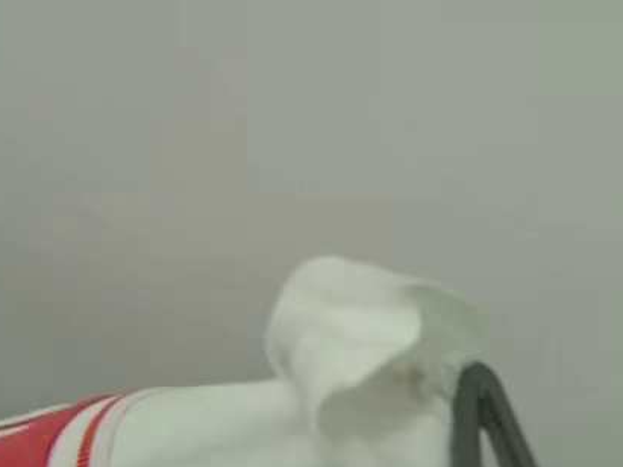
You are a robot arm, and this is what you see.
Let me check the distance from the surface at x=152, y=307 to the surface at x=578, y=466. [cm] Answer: 25.4 cm.
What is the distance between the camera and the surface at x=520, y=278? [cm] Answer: 34.7 cm.
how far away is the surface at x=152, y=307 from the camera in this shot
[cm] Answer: 42.7 cm.
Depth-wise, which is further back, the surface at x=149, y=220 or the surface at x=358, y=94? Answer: The surface at x=149, y=220.
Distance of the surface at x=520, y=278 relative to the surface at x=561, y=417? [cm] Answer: 8.8 cm.
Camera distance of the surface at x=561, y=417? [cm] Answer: 37.5 cm.
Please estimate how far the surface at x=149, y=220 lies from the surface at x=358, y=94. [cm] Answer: 13.3 cm.
